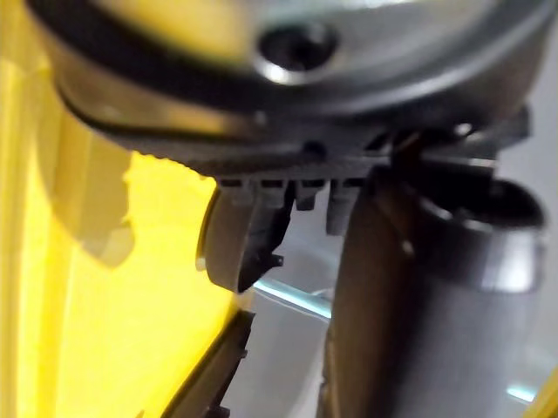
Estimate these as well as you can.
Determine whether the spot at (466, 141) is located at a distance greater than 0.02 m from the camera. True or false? true
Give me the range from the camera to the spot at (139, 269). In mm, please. 157 mm
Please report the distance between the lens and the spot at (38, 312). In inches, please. 4.2 in
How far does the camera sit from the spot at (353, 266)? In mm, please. 61 mm
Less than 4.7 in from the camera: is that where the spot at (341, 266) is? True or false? true
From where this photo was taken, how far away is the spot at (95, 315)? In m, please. 0.136 m
